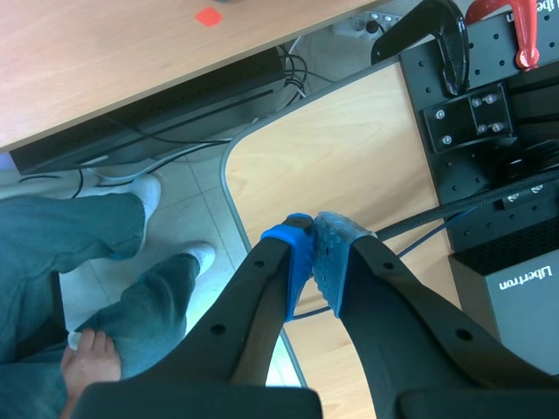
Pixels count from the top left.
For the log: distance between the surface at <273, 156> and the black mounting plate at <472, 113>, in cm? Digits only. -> 22.6
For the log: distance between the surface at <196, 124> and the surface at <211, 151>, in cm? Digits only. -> 41.7
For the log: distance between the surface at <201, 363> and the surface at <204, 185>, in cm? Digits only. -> 108.8
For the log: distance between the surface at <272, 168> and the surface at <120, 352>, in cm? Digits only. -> 53.0
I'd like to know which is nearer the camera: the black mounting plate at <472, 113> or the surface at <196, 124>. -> black mounting plate at <472, 113>
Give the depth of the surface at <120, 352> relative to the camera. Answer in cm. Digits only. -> 68.1
